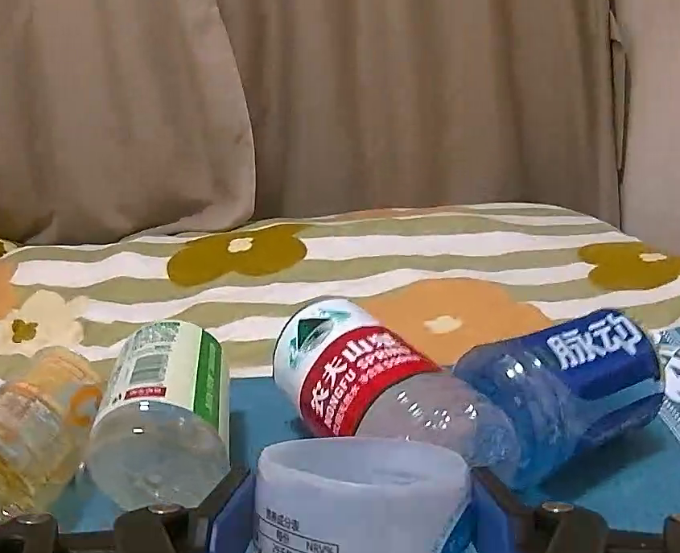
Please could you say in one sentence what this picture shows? The picture shows a robot or hand-held gripper near a group of plastic bottles on a blue-teal surface, with flowered, striped fabric and curtains behind.
Depth reading at the spot at (463, 230)? I need it in centimetres. Roughly 109.7 centimeters.
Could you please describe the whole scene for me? Several plastic bottles with different labels lie on a blue-teal surface, in front of a bed or similar surface covered in striped, flowered fabric. Beige-brown curtains hang in the background. At the bottom edge, dark gripper jaws are on either side of a whitish, rounded plastic item with printed text.
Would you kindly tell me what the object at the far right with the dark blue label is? It is a plastic drink bottle lying on its side.
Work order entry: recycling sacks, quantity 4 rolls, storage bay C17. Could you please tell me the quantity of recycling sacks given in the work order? 4 rolls
Find out if the point near (360, 552) is farther than 7 centimeters from the camera Yes.
